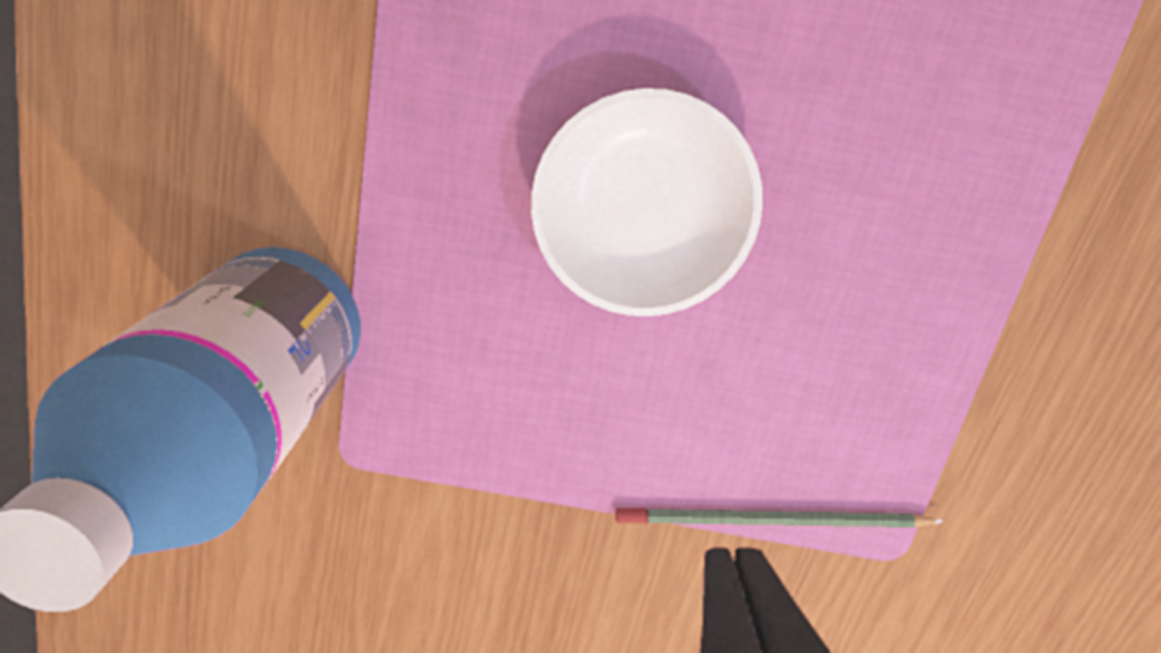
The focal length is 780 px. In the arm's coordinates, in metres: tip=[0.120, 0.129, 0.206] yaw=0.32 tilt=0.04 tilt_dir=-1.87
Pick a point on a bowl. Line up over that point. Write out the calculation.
Bowl: pixel (646, 202)
Spot straight below the gripper: (652, 234)
Error right in the picture ≈ -0.003 m
Error up in the picture ≈ 0.013 m
Picture right, in the arm's axes = (cos(yaw), sin(yaw)) = (cos(0.32), sin(0.32)) = (0.949, 0.315)
Picture up, in the arm's axes = (-sin(yaw), cos(yaw)) = (-0.315, 0.949)
Move = error right × picture right + error up × picture up = -0.003 × (0.949, 0.315) + 0.013 × (-0.315, 0.949) = (-0.007, 0.011) m
Target = tip + move = (0.120, 0.129) + (-0.007, 0.011) = (0.113, 0.140) m
Length of the move = √((-0.007)² + 0.011²) = 0.013 m
Lined up already (within 0.02 m)? 0.013 < 0.02, so yes
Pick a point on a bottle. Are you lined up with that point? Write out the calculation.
Bottle: pixel (175, 423)
Spot straight below the gripper: (652, 234)
Error right in the picture ≈ -0.137 m
Error up in the picture ≈ -0.022 m
Picture right, in the arm's axes = (cos(yaw), sin(yaw)) = (cos(0.32), sin(0.32)) = (0.949, 0.315)
Picture up, in the arm's axes = (-sin(yaw), cos(yaw)) = (-0.315, 0.949)
Move = error right × picture right + error up × picture up = -0.137 × (0.949, 0.315) + (-0.022) × (-0.315, 0.949) = (-0.123, -0.064) m
Target = tip + move = (0.120, 0.129) + (-0.123, -0.064) = (-0.003, 0.065) m
Length of the move = √((-0.123)² + (-0.064)²) = 0.139 m
Lined up (within 0.02 m)? 0.139 ≥ 0.02, so no
